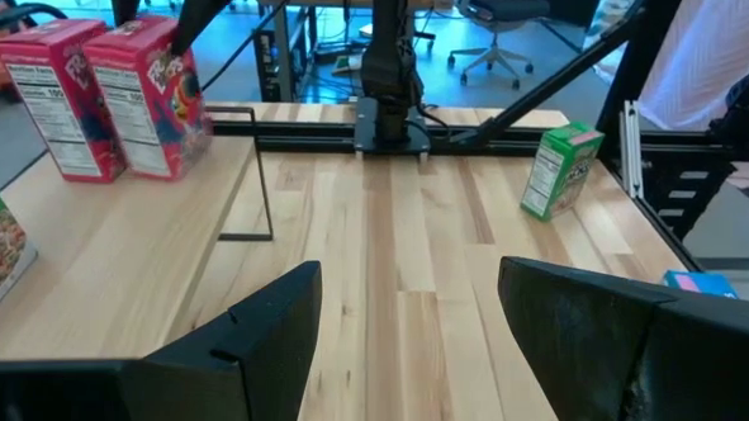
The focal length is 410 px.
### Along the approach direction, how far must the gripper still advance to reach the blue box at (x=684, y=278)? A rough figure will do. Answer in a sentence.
Measured along the approach axis, the fingertips are short of the blue box at (x=684, y=278) by 0.20m.

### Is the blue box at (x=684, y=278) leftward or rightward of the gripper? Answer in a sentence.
Horizontally, the blue box at (x=684, y=278) is offset from the gripper to the right.

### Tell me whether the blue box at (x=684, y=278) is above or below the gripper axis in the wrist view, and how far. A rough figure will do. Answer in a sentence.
In the wrist view, the vertical jog that puts the tool tip in line with the blue box at (x=684, y=278) is 0.11m down.

